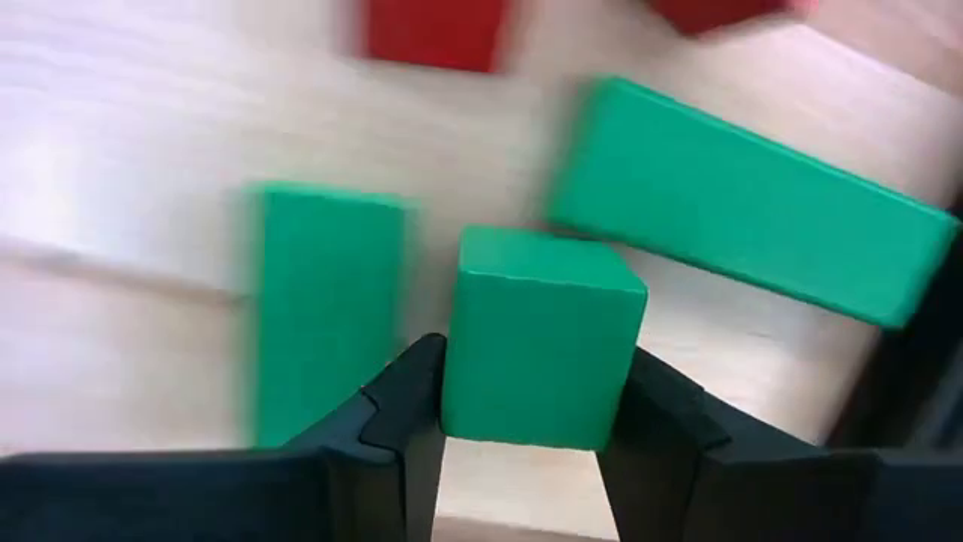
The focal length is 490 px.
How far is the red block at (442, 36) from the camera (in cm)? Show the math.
Physical size ≈ 2.5 cm
Edge pixels: (366, 36), (498, 36)
Apparent size = 498 − 366 = 132 px
Distance from the camera = focal length × physical size / apparent size = 490 × 2.5 / 132 = 9.3 cm
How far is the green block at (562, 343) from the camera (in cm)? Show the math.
Physical size ≈ 2.9 cm
Edge pixels: (449, 329), (632, 352)
Apparent size = √((632 − 449)² + (352 − 329)²) = 184 px
Distance from the camera = focal length × physical size / apparent size = 490 × 2.9 / 184 = 7.7 cm
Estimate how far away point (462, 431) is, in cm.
8.3
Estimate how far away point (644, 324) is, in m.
0.125
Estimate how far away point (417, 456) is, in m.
0.069
